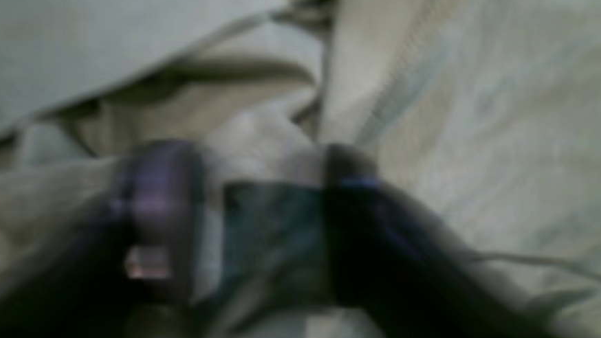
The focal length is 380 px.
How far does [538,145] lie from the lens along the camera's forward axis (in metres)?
0.135

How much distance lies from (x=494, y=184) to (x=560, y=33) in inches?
1.98

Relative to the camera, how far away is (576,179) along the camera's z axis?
0.135 meters

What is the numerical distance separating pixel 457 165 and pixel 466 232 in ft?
0.075

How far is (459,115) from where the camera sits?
0.132m

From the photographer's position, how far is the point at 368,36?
0.126 meters

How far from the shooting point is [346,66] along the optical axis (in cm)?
12.5

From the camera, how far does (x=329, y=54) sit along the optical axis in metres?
0.124

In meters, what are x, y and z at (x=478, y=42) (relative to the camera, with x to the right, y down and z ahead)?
(0.056, -0.040, 0.131)

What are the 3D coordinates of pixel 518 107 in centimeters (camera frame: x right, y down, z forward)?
(7.0, -1.9, 13.3)

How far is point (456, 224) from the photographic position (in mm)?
133

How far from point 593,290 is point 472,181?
55mm

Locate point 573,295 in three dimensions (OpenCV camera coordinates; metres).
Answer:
(0.091, 0.043, 0.135)

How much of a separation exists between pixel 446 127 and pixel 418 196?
0.024 metres

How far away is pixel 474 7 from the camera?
0.130 meters

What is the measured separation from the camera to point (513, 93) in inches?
5.22

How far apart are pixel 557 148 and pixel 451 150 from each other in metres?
0.034

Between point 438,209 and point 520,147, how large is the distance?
0.033 metres
